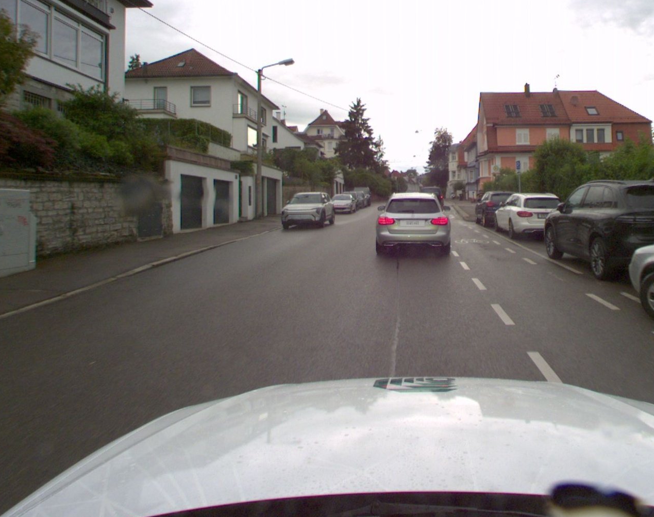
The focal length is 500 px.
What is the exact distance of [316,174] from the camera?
46228 millimetres

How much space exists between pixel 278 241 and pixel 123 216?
14.5ft

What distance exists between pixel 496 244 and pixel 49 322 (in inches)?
408

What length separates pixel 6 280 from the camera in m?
10.2

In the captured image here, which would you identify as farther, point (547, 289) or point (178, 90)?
point (178, 90)

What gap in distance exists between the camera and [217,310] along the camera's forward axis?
7352 mm

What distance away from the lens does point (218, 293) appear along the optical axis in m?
8.60

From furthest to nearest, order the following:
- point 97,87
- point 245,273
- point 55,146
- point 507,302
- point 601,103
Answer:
1. point 601,103
2. point 97,87
3. point 55,146
4. point 245,273
5. point 507,302

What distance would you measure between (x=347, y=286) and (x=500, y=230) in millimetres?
11407

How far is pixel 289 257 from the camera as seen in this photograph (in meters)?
12.4

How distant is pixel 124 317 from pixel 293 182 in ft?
99.6

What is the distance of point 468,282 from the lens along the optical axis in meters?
7.97

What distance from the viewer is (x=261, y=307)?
7312 mm

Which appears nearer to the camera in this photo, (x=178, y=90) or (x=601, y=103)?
(x=178, y=90)

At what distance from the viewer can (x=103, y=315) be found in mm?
7497

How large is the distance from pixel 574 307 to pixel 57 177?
38.6ft

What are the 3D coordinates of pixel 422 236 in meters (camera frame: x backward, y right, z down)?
(-10.68, 2.13, -0.47)

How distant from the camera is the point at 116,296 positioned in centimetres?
897

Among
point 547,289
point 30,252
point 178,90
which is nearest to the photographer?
point 547,289

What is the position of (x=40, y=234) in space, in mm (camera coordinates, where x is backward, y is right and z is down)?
(-12503, -6258, -642)

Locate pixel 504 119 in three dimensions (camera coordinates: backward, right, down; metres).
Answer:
(-51.43, 19.80, -14.98)

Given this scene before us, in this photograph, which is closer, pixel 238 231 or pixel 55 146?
pixel 55 146

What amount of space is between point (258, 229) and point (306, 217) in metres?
2.03
